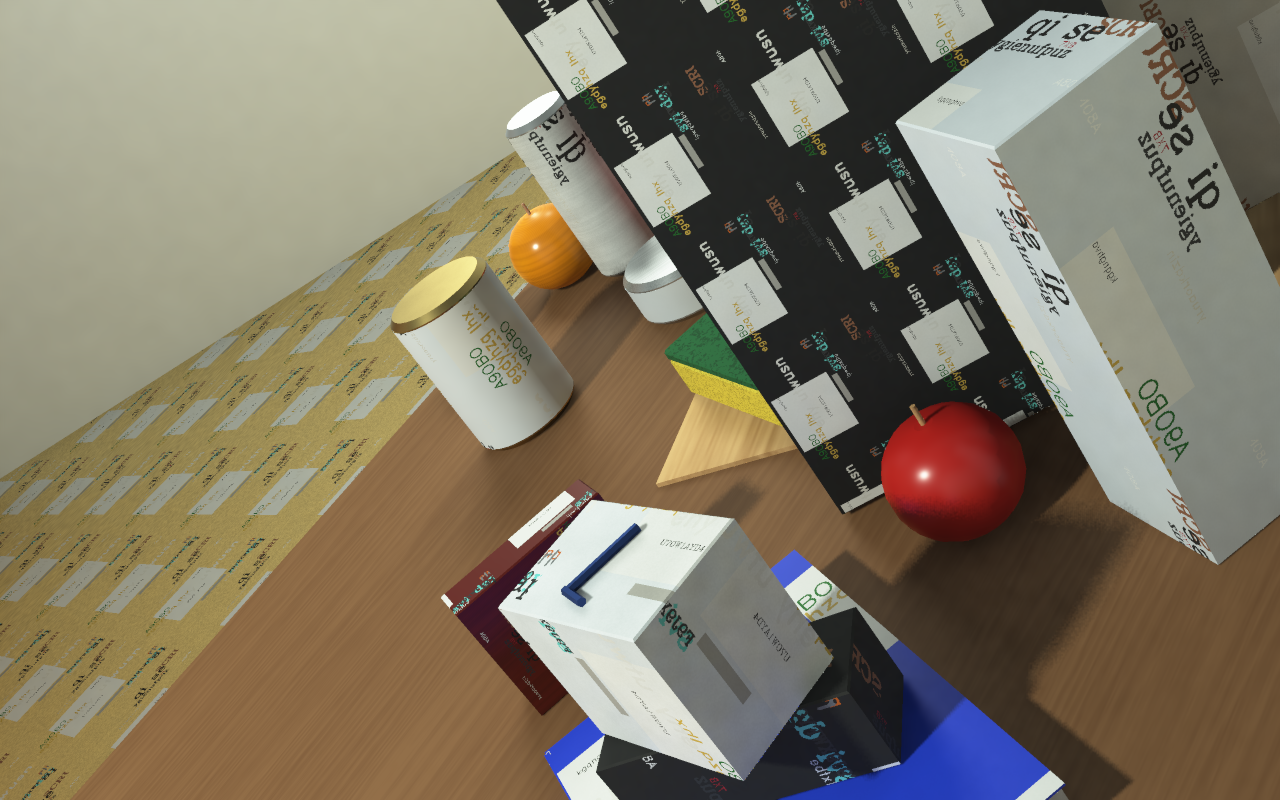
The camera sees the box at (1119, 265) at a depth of 20.5 inches.
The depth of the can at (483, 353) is 38.0 inches.
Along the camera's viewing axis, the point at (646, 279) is 39.5 inches out.
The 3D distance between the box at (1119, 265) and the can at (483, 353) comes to 20.2 inches.
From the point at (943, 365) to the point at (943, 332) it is 0.7 inches.
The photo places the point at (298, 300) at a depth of 169.5 inches.
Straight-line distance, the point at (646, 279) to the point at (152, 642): 89.1 inches.
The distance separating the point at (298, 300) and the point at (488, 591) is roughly 146.1 inches.
